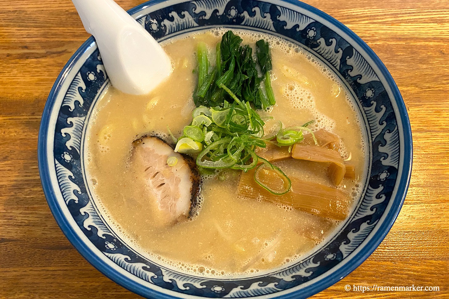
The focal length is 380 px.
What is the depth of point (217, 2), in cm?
23.4
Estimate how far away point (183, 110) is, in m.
0.237
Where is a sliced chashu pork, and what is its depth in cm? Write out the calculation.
Pixel: (167, 178)
Edge pixels: (145, 137), (187, 217)
Size in the image = sqrt((187 - 145)^2 + (217 - 137)^2) = 90 px
Physical size ≈ 5.3 cm
Distance = focal length * physical size / size in the image = 380 * 5.3 / 90 = 22.4 cm
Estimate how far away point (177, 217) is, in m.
0.216
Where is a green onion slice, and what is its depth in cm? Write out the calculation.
Pixel: (274, 178)
Edge pixels: (258, 166), (287, 191)
Size in the image = sqrt((287 - 258)^2 + (191 - 166)^2) = 38 px
Physical size ≈ 2.1 cm
Distance = focal length * physical size / size in the image = 380 * 2.1 / 38 = 21.0 cm
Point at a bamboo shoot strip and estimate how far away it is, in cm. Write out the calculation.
Pixel: (299, 195)
Edge pixels: (239, 182), (348, 206)
Size in the image = sqrt((348 - 239)^2 + (206 - 182)^2) = 112 px
Physical size ≈ 6.2 cm
Distance = focal length * physical size / size in the image = 380 * 6.2 / 112 = 21.0 cm
